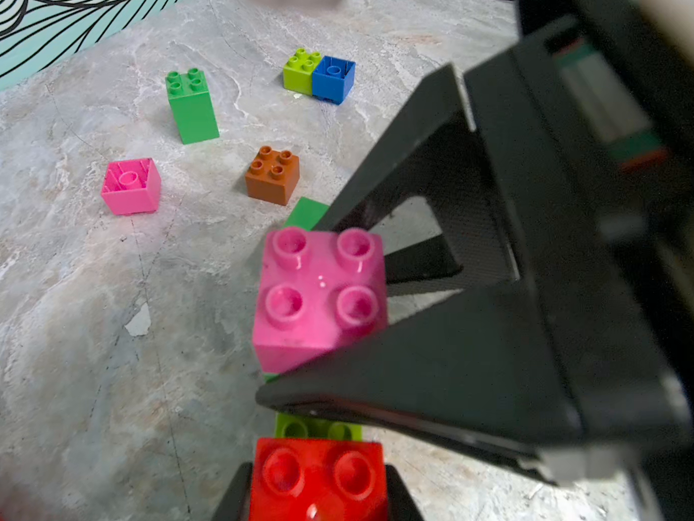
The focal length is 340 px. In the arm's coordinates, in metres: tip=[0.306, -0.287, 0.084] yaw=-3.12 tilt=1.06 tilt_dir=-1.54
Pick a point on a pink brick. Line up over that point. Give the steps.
Pink brick: at (319, 297)
Going straight down, the gripper lands at: (313, 474)
Gap right in the picture ≈ 0.002 m
Gap up in the picture ≈ 0.031 m
Picture right, in the arm's axes = (cos(yaw), sin(yaw)) = (cos(-3.12), sin(-3.12)) = (-1.000, -0.022)
Picture up, in the arm's axes = (-sin(yaw), cos(yaw)) = (0.022, -1.000)
Move = gap right · picture right + gap up · picture up = 0.002 · (-1.000, -0.022) + 0.031 · (0.022, -1.000) = (-0.001, -0.031) m
New position = tip + move = (0.306, -0.287) + (-0.001, -0.031) = (0.305, -0.318) m
Length of the move = √((-0.001)² + (-0.031)²) = 0.031 m
Already lined up (within 0.02 m)? 0.031 ≥ 0.02, so no
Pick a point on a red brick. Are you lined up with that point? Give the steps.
Red brick: at (317, 513)
Going straight down, the gripper lands at: (313, 474)
Gap right in the picture ≈ 0.001 m
Gap up in the picture ≈ -0.009 m
Picture right, in the arm's axes = (cos(yaw), sin(yaw)) = (cos(-3.12), sin(-3.12)) = (-1.000, -0.022)
Picture up, in the arm's axes = (-sin(yaw), cos(yaw)) = (0.022, -1.000)
Move = gap right · picture right + gap up · picture up = 0.001 · (-1.000, -0.022) + (-0.009) · (0.022, -1.000) = (-0.001, 0.009) m
New position = tip + move = (0.306, -0.287) + (-0.001, 0.009) = (0.305, -0.278) m
Length of the move = √((-0.001)² + 0.009²) = 0.009 m
Lined up (within 0.02 m)? 0.009 < 0.02, so yes
